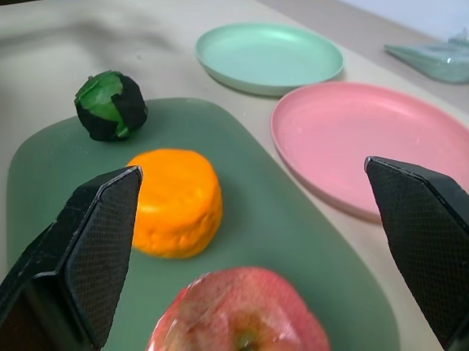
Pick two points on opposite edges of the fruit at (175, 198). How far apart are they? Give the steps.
Real size ≈ 6.9 cm
Edges: (172, 149), (179, 257)
Apparent size = √((179 - 172)² + (257 - 149)²) = 108 px
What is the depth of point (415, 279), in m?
0.077
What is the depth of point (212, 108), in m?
0.356
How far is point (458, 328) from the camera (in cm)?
6.3
